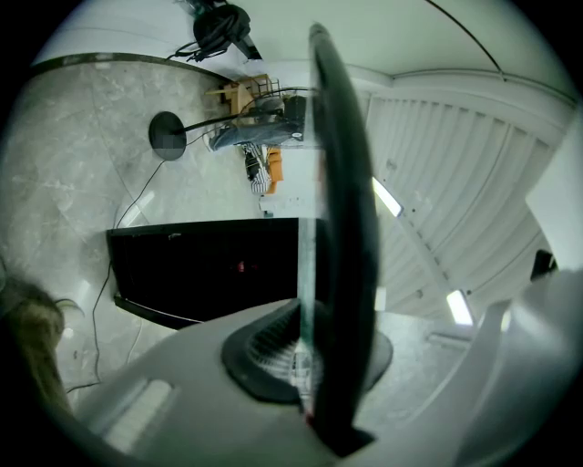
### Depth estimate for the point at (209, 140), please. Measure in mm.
1390 mm

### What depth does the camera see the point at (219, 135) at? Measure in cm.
138.1 cm

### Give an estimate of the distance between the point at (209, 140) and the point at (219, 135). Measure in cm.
14.0 cm

